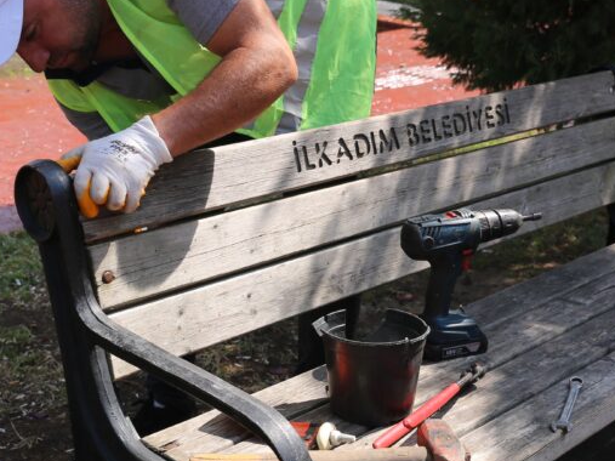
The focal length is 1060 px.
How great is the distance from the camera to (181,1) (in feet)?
7.28

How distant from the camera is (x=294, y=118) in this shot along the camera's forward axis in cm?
281

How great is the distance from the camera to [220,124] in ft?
7.21

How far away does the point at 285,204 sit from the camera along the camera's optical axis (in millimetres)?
2576

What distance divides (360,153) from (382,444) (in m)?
0.88

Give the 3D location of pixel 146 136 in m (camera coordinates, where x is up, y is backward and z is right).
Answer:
(0.19, -2.11, -0.32)

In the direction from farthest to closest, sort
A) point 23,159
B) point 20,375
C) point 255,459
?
1. point 23,159
2. point 20,375
3. point 255,459

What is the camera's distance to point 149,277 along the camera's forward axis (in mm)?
2291

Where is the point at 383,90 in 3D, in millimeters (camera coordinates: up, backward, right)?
(1078, -8169, 586)

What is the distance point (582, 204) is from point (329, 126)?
135 cm

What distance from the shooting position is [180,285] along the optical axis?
2366 mm

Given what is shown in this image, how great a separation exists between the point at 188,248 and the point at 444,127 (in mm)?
1051

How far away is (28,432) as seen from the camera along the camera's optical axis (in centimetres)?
324

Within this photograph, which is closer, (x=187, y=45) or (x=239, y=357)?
(x=187, y=45)

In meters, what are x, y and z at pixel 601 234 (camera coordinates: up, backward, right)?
(-0.02, -5.16, 1.41)

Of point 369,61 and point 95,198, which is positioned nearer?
point 95,198

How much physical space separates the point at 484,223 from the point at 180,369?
1.03 metres

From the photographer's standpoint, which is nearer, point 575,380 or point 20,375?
point 575,380

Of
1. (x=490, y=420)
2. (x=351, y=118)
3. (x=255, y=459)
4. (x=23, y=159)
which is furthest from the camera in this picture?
(x=23, y=159)

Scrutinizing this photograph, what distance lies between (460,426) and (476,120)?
1190 mm

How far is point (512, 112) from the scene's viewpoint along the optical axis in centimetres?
337

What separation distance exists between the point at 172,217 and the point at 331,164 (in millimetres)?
555

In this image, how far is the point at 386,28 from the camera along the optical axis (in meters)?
11.1
